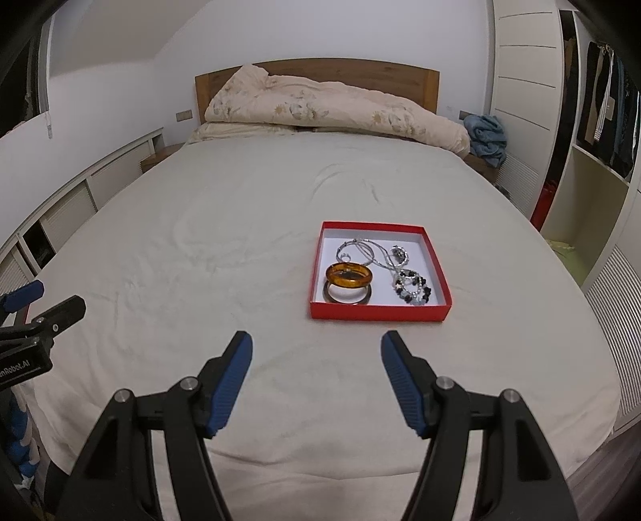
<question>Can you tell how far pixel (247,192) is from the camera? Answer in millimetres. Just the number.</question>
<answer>668</answer>
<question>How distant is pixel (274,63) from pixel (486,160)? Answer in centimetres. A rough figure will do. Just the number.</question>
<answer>163</answer>
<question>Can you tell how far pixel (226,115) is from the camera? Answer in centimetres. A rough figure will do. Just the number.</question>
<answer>123</answer>
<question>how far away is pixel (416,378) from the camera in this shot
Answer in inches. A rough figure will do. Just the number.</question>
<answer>3</answer>
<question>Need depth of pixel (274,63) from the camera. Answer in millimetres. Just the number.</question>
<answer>1264</answer>
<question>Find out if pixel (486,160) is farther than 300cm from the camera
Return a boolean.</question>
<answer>false</answer>
